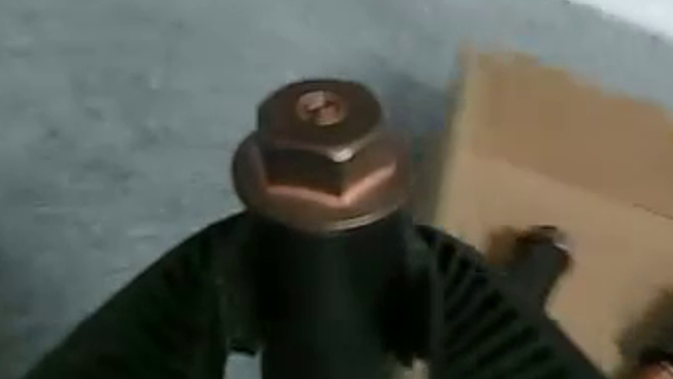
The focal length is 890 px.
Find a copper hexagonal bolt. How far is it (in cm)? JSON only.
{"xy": [320, 166], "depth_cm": 10.7}
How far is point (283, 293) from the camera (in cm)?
11.4
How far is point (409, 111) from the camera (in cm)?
35.7
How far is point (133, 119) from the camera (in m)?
0.309
